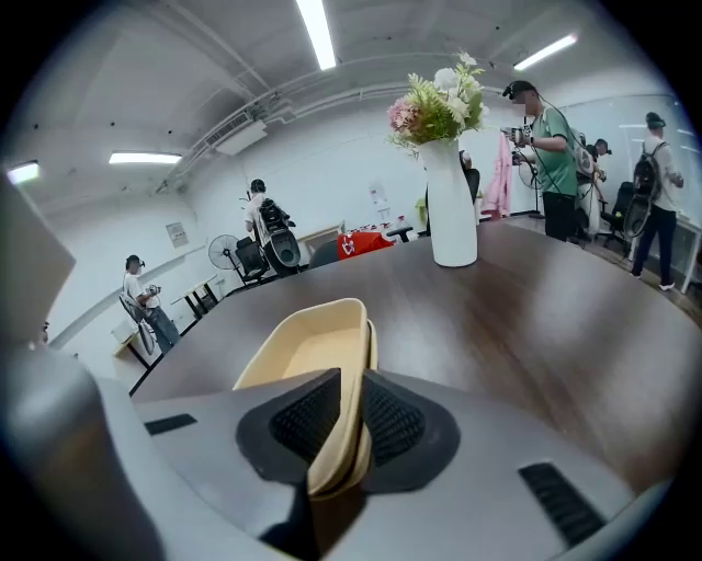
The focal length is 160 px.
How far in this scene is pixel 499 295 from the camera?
0.188m

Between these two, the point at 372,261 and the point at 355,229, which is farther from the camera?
the point at 355,229

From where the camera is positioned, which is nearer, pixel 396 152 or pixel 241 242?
pixel 396 152

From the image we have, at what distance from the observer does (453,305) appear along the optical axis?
0.210 m

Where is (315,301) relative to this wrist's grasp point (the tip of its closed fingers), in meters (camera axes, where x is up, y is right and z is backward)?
(0.023, -0.069, -0.247)

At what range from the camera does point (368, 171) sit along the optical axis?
2576mm

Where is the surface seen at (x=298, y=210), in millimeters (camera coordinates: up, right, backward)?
(1497, -998, -2949)

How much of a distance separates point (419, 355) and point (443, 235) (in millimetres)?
229

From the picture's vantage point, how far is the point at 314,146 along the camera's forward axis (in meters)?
2.427

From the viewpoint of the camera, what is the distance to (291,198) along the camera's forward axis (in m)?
2.858

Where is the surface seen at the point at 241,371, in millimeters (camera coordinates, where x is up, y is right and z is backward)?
(-134, -173, -219)

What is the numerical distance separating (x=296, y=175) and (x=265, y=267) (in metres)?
1.843

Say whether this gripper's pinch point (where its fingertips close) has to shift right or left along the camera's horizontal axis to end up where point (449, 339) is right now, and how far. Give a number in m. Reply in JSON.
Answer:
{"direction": "right", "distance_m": 0.118}

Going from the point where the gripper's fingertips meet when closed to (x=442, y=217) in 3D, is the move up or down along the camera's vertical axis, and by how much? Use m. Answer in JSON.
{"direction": "up", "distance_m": 0.181}

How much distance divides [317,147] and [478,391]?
11.804 feet

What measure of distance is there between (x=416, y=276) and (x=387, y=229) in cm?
244.7

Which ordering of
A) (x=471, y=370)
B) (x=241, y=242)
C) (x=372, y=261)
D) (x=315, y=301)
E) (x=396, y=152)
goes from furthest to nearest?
(x=241, y=242) → (x=396, y=152) → (x=372, y=261) → (x=315, y=301) → (x=471, y=370)

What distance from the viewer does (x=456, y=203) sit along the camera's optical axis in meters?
0.238

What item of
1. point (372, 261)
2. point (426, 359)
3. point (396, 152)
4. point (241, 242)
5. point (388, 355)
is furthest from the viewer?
point (241, 242)

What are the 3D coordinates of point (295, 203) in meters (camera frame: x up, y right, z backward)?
(1.637, -1.055, -2.889)

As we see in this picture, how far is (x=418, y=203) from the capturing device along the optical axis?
2.668m

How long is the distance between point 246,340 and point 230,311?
261mm

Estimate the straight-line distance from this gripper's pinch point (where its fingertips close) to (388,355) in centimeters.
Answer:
9.0

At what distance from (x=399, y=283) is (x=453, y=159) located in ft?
0.794

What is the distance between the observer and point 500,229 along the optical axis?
1.286 ft

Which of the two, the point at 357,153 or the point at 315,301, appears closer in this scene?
the point at 315,301

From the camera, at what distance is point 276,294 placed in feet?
1.569
